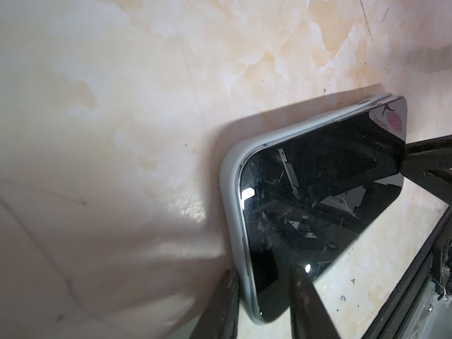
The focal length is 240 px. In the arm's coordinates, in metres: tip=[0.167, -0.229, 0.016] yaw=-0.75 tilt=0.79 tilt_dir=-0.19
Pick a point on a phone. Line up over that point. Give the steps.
Phone: pixel (311, 178)
Where the gripper would land: (260, 285)
Error right in the image ≈ 0.026 m
Error up in the image ≈ 0.037 m
Image right, in the arm's axes = (cos(yaw), sin(yaw)) = (cos(-0.75), sin(-0.75)) = (0.732, -0.682)
Image up, in the arm's axes = (-sin(yaw), cos(yaw)) = (0.682, 0.732)
Move = error right × image right + error up × image up = 0.026 × (0.732, -0.682) + 0.037 × (0.682, 0.732) = (0.044, 0.009) m
New position = tip + move = (0.167, -0.229) + (0.044, 0.009) = (0.211, -0.220) m
Length of the move = √(0.044² + 0.009²) = 0.045 m
Lined up already (within 0.02 m)? 0.045 ≥ 0.02, so no
